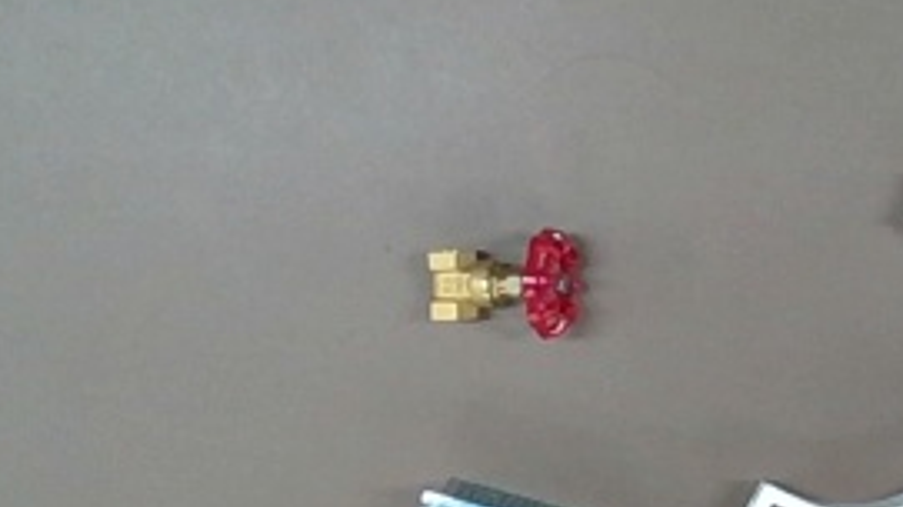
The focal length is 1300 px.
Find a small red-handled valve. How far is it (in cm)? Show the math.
Location: (471, 285)
Edges: (434, 283), (581, 283)
Apparent size = 581 - 434 = 147 px
Real size ≈ 7.2 cm
Depth = focal length * real size / apparent size = 1300 * 7.2 / 147 = 63.7 cm
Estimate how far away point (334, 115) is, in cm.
63.8
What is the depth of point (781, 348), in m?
0.643
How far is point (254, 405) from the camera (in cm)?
66.4
